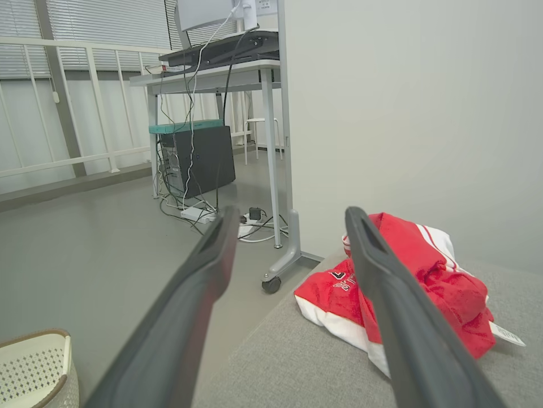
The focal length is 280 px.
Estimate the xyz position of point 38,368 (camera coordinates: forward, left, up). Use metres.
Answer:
(0.706, 0.566, -0.398)

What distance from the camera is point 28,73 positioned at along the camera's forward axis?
1962mm

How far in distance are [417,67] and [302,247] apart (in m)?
0.69

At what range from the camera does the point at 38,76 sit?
2.02 meters

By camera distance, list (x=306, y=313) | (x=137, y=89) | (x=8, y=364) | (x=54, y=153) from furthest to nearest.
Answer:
(x=137, y=89)
(x=54, y=153)
(x=8, y=364)
(x=306, y=313)

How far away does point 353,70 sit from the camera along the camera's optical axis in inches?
28.46

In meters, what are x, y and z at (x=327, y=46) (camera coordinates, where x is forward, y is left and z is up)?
(0.748, -0.157, 0.441)

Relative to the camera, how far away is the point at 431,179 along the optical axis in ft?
2.23

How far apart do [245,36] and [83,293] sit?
1.14m

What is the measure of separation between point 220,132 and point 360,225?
6.581 ft

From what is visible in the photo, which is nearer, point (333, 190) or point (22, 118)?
point (333, 190)

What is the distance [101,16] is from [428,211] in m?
2.65

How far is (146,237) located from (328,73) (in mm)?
1230

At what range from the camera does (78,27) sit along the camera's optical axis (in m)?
2.05

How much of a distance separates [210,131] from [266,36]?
1.01 m

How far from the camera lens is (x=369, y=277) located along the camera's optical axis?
75mm

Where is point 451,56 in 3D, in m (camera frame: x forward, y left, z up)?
(0.572, -0.408, 0.334)

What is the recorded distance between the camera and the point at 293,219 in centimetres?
101.1

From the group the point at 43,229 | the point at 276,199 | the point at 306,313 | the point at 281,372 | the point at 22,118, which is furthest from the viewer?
the point at 22,118

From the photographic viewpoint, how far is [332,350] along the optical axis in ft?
0.97

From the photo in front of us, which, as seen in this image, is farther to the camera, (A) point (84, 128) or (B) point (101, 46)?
(A) point (84, 128)

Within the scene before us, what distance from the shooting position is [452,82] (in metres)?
0.59

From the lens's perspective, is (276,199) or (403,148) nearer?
(403,148)
